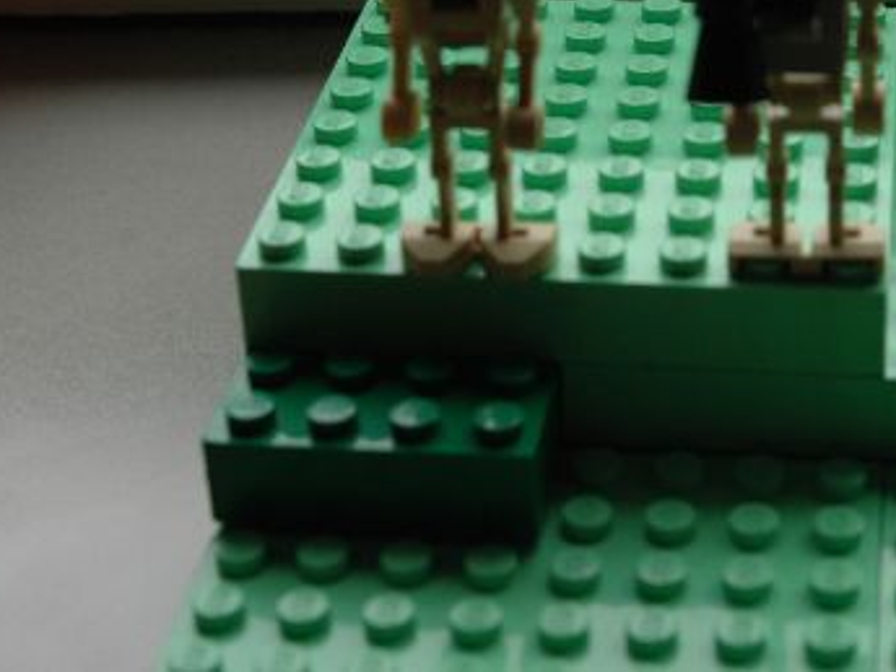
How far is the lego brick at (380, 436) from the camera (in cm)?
25.7
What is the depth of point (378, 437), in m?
0.252
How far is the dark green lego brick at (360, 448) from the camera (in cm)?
25.7
